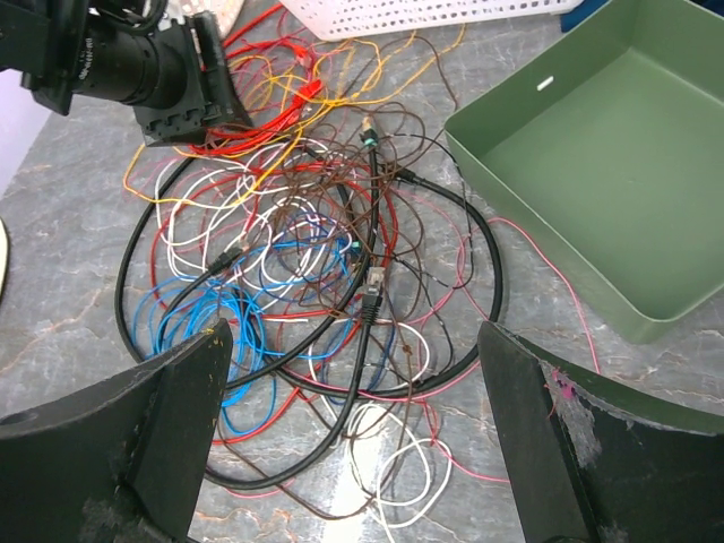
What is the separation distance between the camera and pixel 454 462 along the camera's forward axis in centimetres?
29.3

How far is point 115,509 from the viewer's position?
0.08 m

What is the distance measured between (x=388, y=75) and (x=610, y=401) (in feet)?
1.43

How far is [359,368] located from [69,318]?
35.2 cm

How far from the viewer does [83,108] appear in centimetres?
63.7

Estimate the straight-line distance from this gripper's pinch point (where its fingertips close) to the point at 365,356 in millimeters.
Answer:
196

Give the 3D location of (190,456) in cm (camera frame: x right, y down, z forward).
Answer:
(-4.4, 4.8, 11.4)

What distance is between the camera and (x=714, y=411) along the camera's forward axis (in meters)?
0.26

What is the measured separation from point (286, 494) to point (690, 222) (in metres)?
0.35

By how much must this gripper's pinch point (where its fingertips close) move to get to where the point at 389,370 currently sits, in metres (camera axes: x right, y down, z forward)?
(0.024, 0.053, 0.182)

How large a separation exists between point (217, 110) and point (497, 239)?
0.881 ft

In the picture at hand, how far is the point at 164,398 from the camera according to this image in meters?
0.10

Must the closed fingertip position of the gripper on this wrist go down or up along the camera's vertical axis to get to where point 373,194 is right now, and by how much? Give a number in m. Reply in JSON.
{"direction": "up", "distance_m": 0.089}

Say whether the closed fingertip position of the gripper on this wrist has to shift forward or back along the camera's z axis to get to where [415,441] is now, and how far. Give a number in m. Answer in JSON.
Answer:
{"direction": "forward", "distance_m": 0.151}

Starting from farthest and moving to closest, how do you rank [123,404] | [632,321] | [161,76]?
[161,76] > [632,321] > [123,404]

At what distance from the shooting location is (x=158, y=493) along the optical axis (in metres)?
0.10

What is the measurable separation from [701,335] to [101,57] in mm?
435

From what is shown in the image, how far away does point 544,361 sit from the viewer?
104 millimetres

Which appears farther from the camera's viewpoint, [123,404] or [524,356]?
[524,356]

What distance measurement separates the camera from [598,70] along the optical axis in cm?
36.9

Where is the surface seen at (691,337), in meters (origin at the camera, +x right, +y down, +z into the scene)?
(0.211, 0.041, 0.277)

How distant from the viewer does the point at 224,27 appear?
562 mm

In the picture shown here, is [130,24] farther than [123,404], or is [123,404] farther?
[130,24]

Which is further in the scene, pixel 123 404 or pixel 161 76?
pixel 161 76

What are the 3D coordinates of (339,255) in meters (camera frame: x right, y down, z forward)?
(-0.017, -0.015, 0.378)

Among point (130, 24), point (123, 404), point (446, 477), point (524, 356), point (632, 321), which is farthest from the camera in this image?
point (130, 24)

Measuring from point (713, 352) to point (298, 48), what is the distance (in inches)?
19.42
